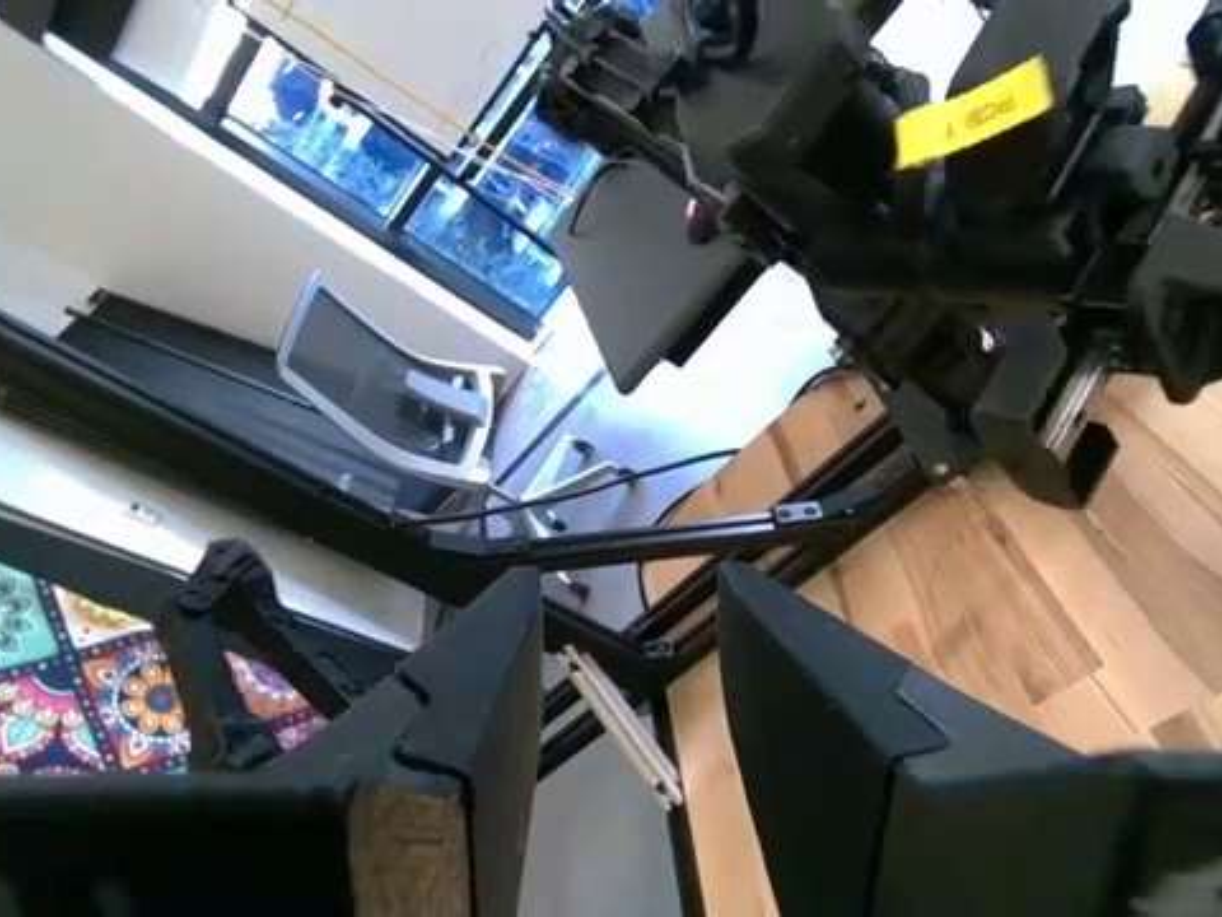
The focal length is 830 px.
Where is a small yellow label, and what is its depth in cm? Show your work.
Position in the image: (958, 123)
Edge pixels: (897, 147), (1049, 82)
Size in pixels = √((1049 − 897)² + (147 − 82)²) = 165 px
Physical size ≈ 4.5 cm
Distance = focal length × physical size ÷ size in pixels = 830 × 4.5 ÷ 165 = 22.6 cm
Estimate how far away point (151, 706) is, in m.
2.079
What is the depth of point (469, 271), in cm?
367.4
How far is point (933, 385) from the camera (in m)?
0.569
